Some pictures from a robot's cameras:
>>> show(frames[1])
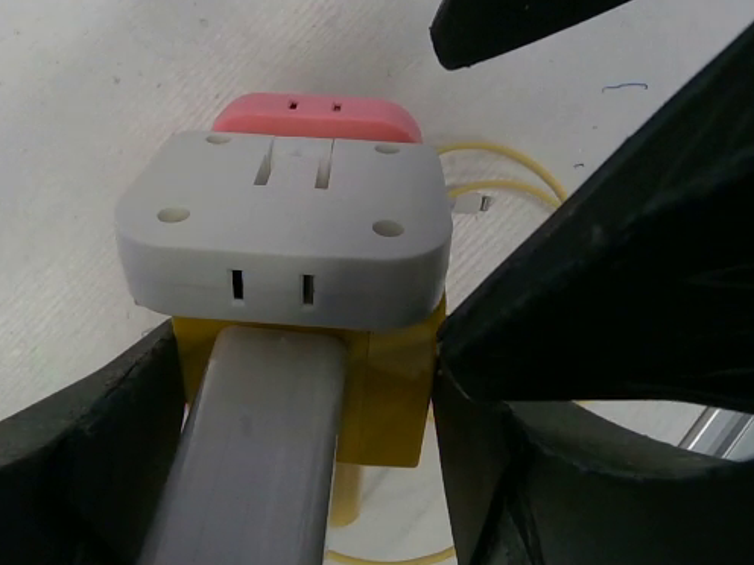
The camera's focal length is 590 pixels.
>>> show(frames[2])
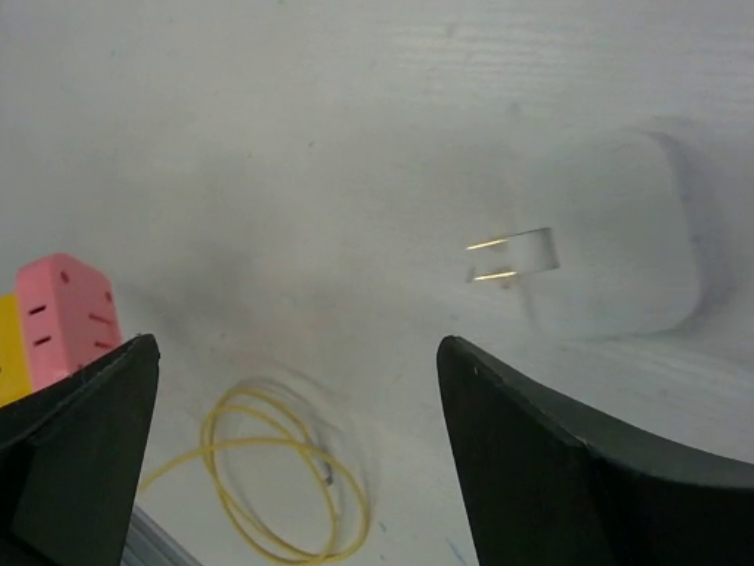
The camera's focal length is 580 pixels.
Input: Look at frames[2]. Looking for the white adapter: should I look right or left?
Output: right
